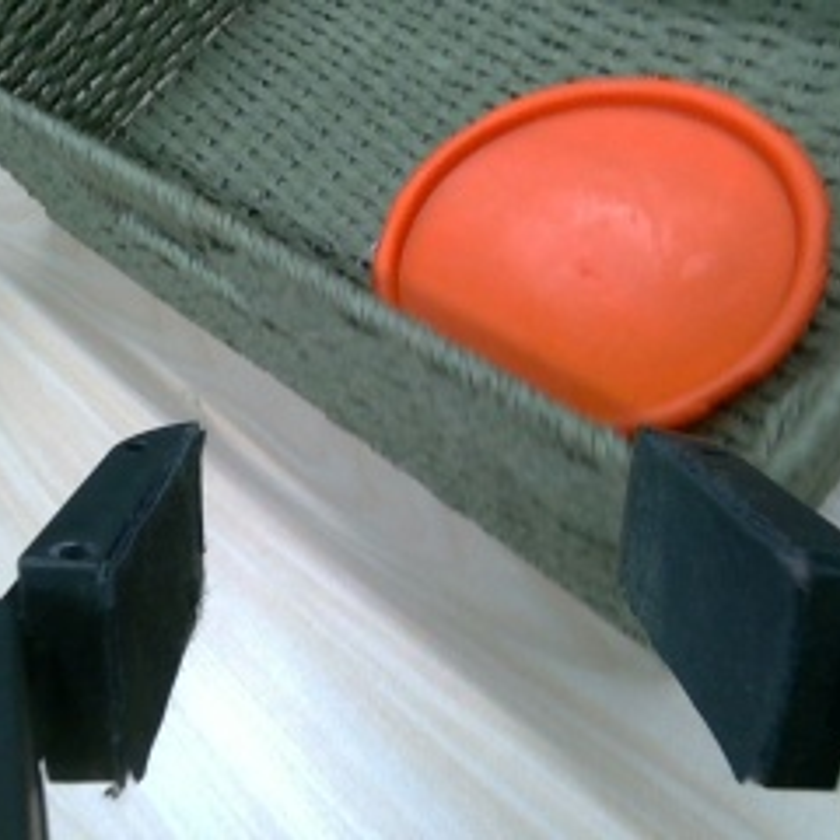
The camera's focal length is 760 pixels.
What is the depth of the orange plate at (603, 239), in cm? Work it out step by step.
Actual size: about 14.3 cm
Edge pixels: (452, 138), (796, 334)
Size in pixels = sqrt((796 - 452)^2 + (334 - 138)^2) = 396 px
Depth = focal length * actual size / size in pixels = 760 * 14.3 / 396 = 27.4 cm
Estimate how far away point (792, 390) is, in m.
0.237
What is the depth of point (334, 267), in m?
0.326
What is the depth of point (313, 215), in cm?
34.4
